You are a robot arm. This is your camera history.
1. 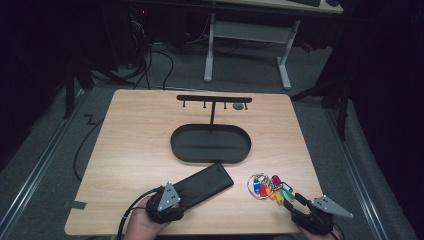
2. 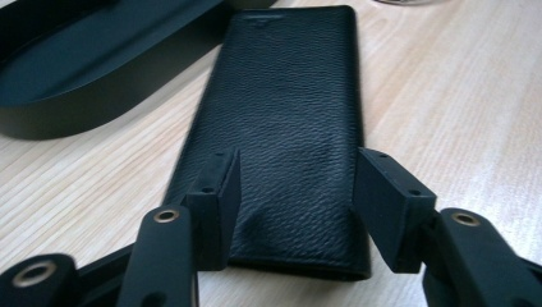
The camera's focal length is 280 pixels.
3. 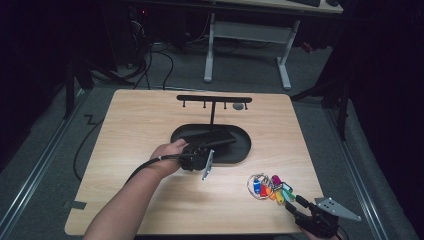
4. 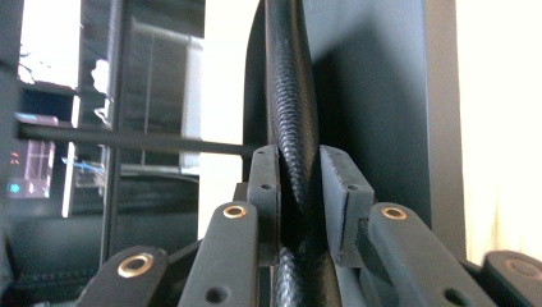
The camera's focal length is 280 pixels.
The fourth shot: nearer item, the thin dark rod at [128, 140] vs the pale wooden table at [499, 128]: the pale wooden table
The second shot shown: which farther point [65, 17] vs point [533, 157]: point [65, 17]
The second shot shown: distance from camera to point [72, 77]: 21.6cm
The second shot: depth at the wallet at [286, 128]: 14.5cm
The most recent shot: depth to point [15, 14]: 14.4cm
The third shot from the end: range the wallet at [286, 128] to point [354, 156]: 3.7cm
